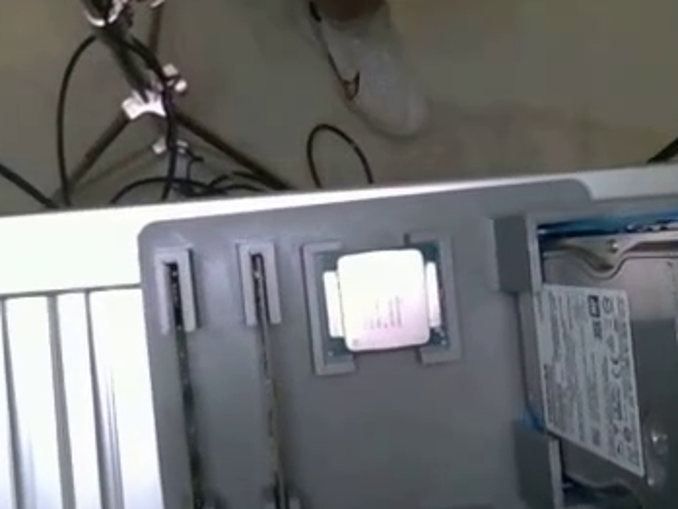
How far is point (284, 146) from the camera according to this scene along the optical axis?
1.196 metres

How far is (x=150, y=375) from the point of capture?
33.6 centimetres

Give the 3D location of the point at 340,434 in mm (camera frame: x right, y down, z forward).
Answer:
(0, 81, 348)

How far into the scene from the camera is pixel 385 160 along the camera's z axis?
1.221 meters

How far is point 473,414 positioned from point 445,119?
93.3cm

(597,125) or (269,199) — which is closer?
(269,199)

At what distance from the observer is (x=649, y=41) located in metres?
1.296

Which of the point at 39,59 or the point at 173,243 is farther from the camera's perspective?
the point at 39,59

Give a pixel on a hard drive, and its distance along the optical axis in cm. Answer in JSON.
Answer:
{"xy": [644, 407], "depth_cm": 26.1}

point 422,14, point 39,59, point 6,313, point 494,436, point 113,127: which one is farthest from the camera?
point 422,14

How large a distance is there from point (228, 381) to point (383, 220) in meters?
0.101

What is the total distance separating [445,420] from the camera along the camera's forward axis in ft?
1.164

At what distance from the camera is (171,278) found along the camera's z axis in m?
0.318

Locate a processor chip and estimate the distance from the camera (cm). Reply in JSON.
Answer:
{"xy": [387, 302], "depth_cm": 33.8}

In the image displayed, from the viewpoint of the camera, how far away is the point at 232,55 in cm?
118.8

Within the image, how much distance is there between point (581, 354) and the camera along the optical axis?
0.981ft

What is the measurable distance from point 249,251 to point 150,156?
84.5cm

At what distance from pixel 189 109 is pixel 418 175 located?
373 mm

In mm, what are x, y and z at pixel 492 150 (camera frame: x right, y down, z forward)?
(237, -164, 1249)
